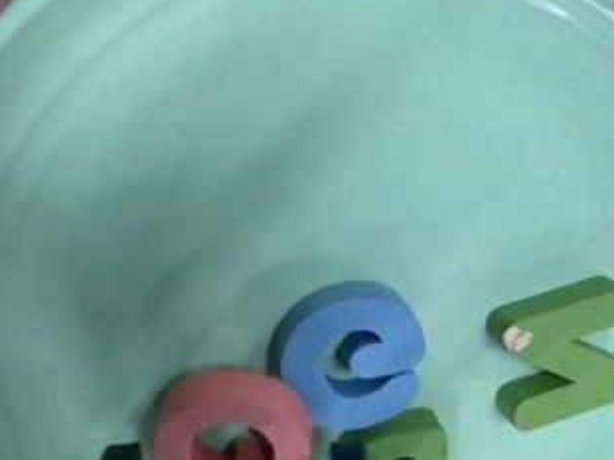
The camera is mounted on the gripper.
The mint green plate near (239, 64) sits 14 centimetres from the camera.
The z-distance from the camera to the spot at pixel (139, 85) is 13 centimetres.
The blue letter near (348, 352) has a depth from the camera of 16 centimetres.
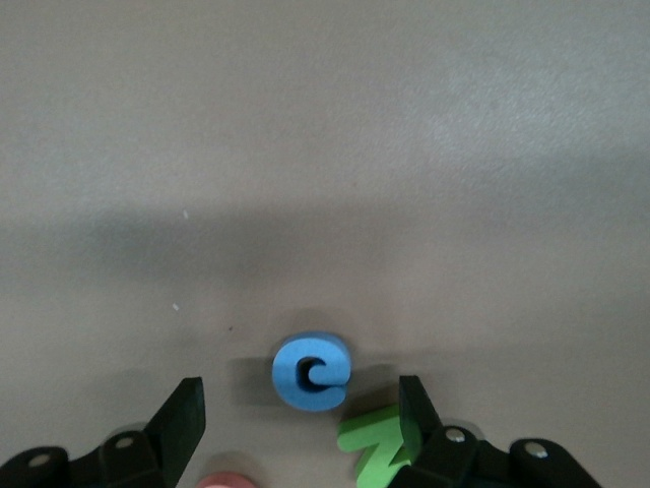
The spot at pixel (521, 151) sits 15 centimetres from the camera.
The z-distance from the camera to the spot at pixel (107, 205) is 16 centimetres.
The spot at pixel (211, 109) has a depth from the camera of 15 centimetres.
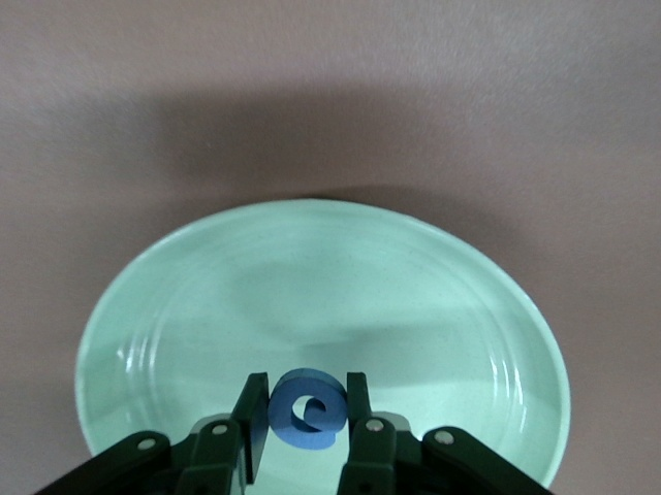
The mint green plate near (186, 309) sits 16 centimetres from the camera.
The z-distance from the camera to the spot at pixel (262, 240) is 15 centimetres.
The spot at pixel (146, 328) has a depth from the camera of 16 centimetres.
